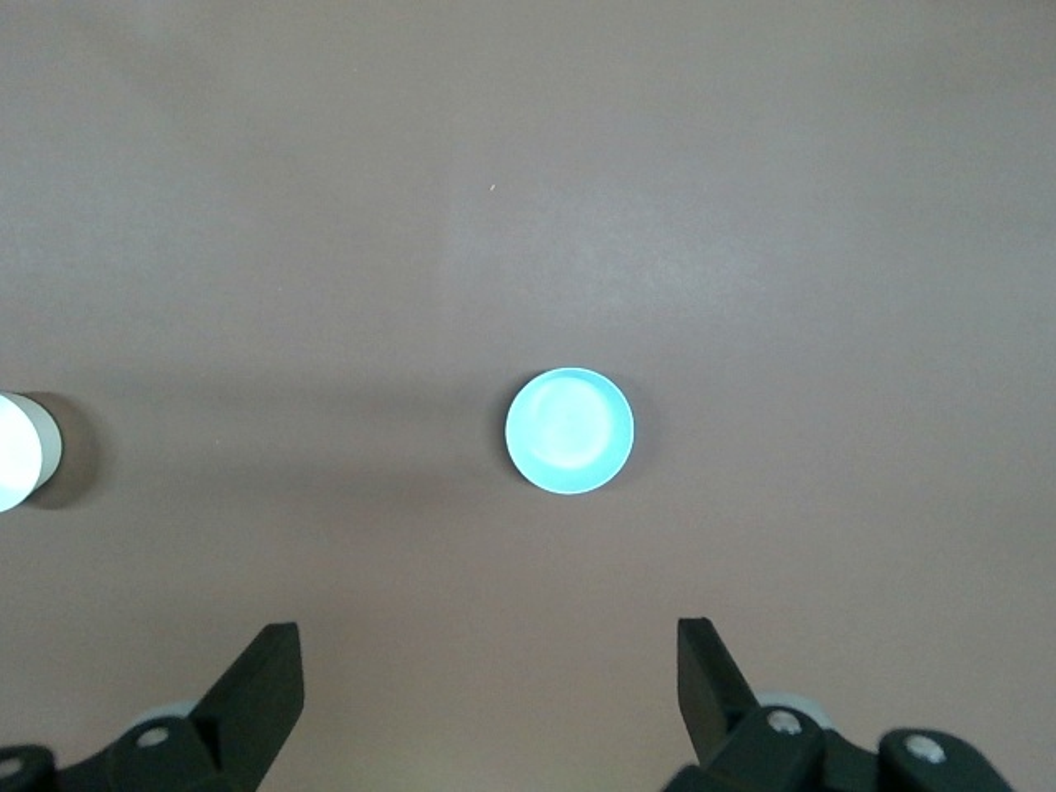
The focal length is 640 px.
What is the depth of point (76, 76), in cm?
59.9
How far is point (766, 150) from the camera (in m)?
0.609
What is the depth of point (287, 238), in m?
0.618
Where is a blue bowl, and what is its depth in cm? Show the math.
Position in the image: (570, 431)
Opposite edges: (504, 431), (634, 431)
Apparent size = 634 - 504 = 130 px
Actual size ≈ 12.6 cm
Distance = focal length × actual size / apparent size = 640 × 12.6 / 130 = 62.0 cm
